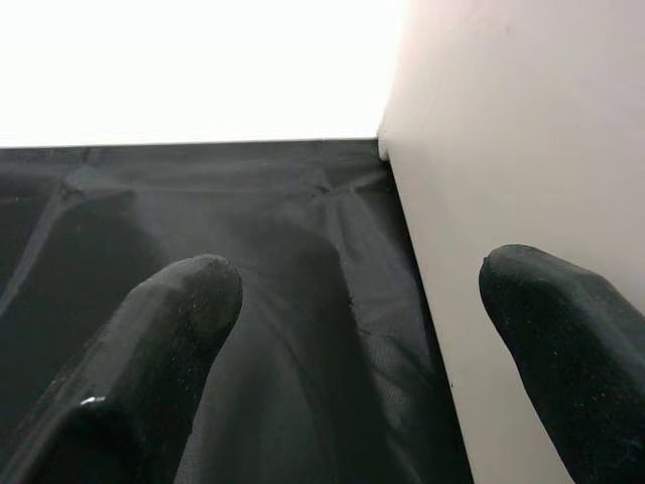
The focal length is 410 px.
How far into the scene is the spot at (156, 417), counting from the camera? 6.3 cm
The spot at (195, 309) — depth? 7.5 cm
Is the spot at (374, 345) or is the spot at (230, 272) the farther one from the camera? the spot at (374, 345)
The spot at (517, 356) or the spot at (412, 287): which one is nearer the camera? the spot at (517, 356)
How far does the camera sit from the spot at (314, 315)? 32.0 cm
